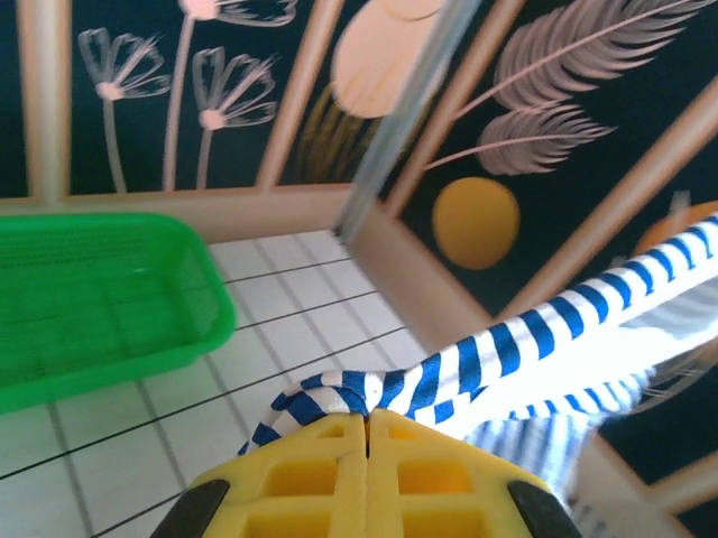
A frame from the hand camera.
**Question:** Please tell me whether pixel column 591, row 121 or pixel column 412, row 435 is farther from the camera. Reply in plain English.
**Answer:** Farther: pixel column 591, row 121

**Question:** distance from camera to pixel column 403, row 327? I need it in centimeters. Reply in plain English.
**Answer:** It's about 89.7 centimeters away.

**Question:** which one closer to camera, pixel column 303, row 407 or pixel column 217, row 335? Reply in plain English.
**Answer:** The nearer one is pixel column 303, row 407.

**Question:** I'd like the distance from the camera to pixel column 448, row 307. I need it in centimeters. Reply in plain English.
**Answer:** Close to 91.4 centimeters.

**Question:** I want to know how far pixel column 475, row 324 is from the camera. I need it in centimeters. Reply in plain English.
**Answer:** Pixel column 475, row 324 sits about 87.5 centimeters away.

